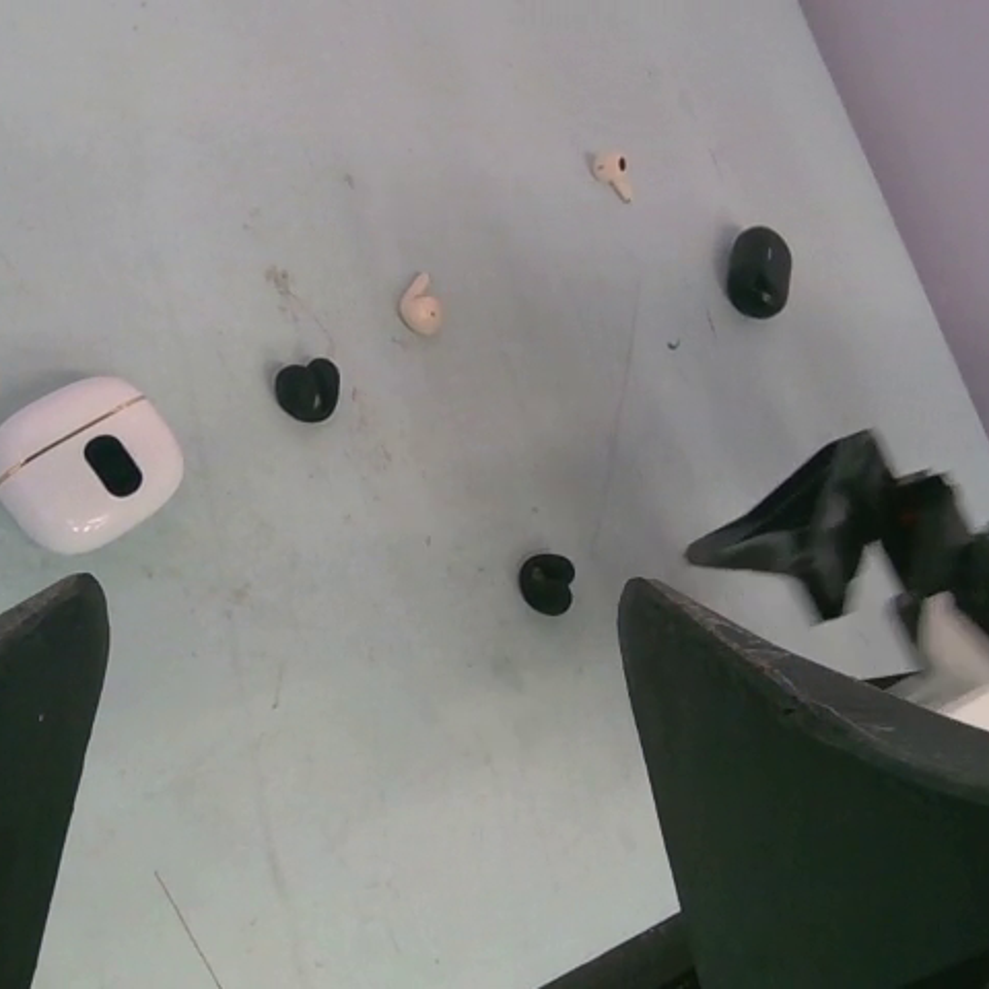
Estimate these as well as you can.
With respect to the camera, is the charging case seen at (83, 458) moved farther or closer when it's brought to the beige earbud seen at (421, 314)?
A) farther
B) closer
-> A)
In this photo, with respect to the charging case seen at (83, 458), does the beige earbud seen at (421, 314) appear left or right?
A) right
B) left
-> A)
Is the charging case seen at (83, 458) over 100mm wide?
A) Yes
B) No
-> B)
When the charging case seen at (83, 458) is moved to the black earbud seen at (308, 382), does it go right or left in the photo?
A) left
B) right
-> B)
